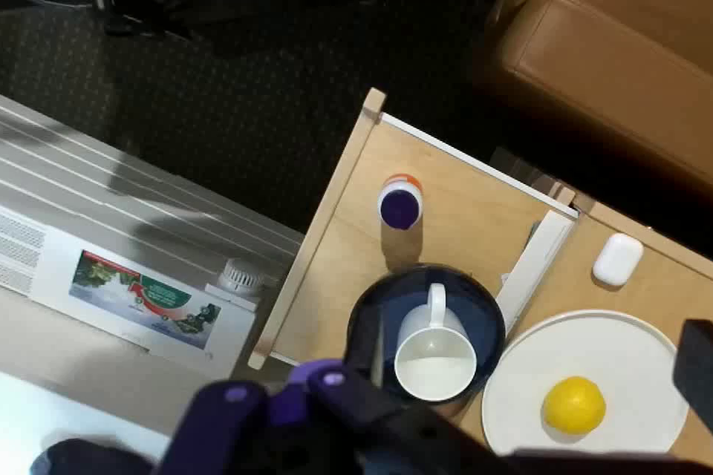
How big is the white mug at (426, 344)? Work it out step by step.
Physical size: about 11.4 cm
Endpoints: (410, 311), (451, 396)
Apparent size = sqrt((451 - 410)^2 + (396 - 311)^2) = 94 px
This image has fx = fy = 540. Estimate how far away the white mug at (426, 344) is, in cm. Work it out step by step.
Depth = focal length * physical size / apparent size = 540 * 11.4 / 94 = 65.5 cm
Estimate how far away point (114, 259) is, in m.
0.77
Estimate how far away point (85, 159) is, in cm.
102.9
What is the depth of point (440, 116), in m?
1.34
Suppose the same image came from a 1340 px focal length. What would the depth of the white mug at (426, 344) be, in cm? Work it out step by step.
Depth = focal length * physical size / apparent size = 1340 * 11.4 / 94 = 162.5 cm
